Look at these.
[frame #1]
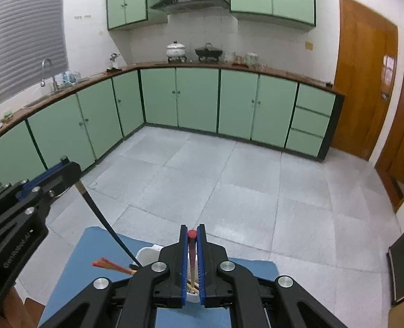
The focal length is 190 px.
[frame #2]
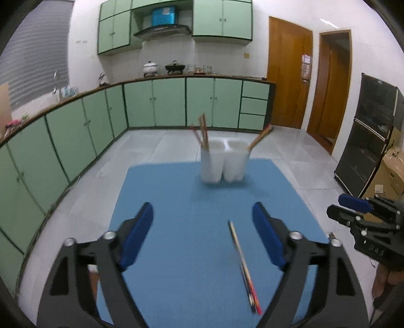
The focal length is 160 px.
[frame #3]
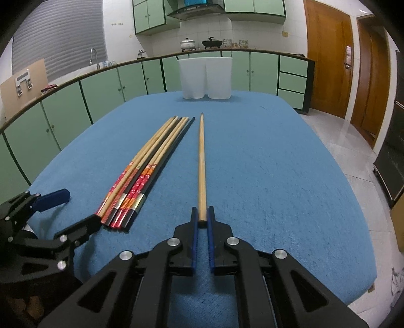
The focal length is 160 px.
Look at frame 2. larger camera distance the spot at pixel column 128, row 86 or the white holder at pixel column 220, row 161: the spot at pixel column 128, row 86
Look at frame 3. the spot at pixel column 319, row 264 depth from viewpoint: 0.08 m
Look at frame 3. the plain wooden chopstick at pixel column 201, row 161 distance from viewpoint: 0.18 m
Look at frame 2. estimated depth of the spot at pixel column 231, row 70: 2.11 m
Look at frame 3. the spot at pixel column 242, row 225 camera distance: 0.12 m
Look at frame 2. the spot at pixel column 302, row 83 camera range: 2.07 m
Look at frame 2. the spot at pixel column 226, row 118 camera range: 2.04 m
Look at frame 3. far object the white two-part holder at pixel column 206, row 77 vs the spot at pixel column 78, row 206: the white two-part holder at pixel column 206, row 77
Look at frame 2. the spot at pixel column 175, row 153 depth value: 1.62 m
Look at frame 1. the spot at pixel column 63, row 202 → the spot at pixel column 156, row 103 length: 1.45 m
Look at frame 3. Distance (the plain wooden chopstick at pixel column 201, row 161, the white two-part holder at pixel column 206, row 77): 0.31 m
